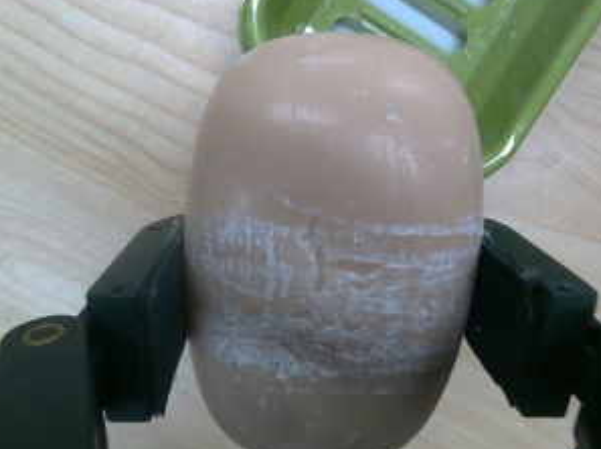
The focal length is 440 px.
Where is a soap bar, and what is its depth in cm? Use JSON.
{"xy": [334, 241], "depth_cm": 7.0}
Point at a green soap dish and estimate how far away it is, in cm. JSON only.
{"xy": [519, 59], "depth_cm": 13.5}
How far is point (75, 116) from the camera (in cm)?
15.9
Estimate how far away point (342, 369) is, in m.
0.076
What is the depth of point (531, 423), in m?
0.188
